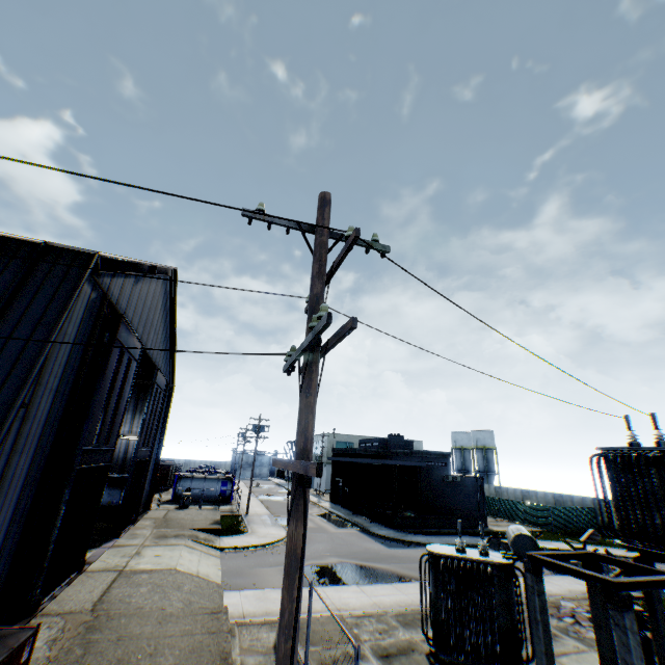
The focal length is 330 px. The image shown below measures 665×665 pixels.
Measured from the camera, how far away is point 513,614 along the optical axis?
34.3 ft

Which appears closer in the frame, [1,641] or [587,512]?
[1,641]

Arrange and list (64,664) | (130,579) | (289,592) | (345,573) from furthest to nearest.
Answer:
(345,573)
(130,579)
(64,664)
(289,592)

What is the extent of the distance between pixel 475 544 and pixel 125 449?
3082 cm

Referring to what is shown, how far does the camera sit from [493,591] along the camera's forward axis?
1025 cm

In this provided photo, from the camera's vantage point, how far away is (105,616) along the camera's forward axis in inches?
427

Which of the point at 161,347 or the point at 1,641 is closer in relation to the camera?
the point at 1,641

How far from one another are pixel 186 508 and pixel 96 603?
25397 mm

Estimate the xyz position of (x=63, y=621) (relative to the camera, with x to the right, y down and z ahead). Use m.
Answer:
(-8.38, 9.03, 10.38)

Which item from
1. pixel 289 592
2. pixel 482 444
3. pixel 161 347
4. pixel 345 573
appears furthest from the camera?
pixel 482 444

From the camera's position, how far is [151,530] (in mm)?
22453

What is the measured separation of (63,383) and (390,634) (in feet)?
46.3

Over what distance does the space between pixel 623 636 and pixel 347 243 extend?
9.70 m

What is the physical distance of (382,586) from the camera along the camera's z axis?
16391 mm

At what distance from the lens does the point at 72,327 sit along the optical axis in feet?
34.6

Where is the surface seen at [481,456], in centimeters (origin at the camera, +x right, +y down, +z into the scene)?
(2799, 2330, 6241)

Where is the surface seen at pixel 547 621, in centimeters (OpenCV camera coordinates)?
(548, 739, 849)

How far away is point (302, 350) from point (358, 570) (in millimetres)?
20248

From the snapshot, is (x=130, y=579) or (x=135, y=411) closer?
(x=130, y=579)

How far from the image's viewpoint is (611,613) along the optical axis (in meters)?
7.05

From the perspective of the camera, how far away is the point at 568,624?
13.5m

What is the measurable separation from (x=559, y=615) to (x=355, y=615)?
900 cm

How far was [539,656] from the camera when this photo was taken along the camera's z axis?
327 inches
